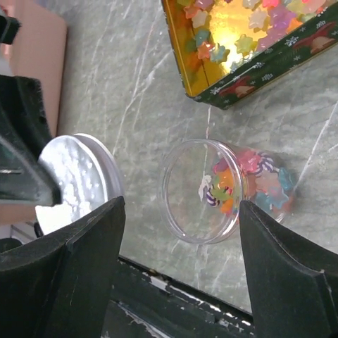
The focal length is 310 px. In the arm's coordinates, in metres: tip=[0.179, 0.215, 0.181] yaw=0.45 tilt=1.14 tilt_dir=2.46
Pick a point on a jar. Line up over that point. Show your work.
Jar: pixel (219, 189)
Spot straight below the gripper: (315, 201)
Offset right in the picture ~ -0.084 m
Offset up in the picture ~ 0.013 m
Picture right, in the arm's axes = (cos(yaw), sin(yaw)) = (cos(0.45), sin(0.45)) = (0.900, 0.435)
Picture up, in the arm's axes = (-sin(yaw), cos(yaw)) = (-0.435, 0.900)
Move = offset right * picture right + offset up * picture up = -0.084 * (0.900, 0.435) + 0.013 * (-0.435, 0.900) = (-0.081, -0.025) m
Target = tip + move = (0.179, 0.215) + (-0.081, -0.025) = (0.098, 0.190) m
Length of the move = sqrt((-0.081)**2 + (-0.025)**2) = 0.085 m
Already lined up (within 0.02 m)? 0.085 >= 0.02, so no
